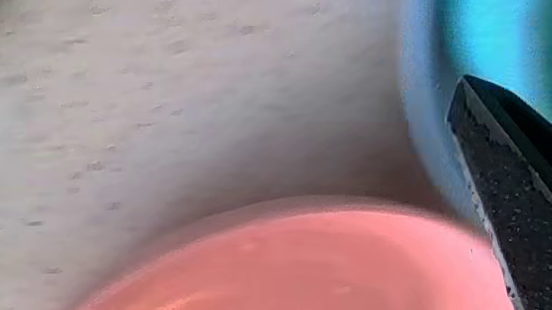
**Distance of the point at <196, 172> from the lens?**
0.199 m.

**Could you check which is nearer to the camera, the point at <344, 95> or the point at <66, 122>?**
The point at <66, 122>.

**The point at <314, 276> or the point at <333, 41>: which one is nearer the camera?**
The point at <333, 41>.

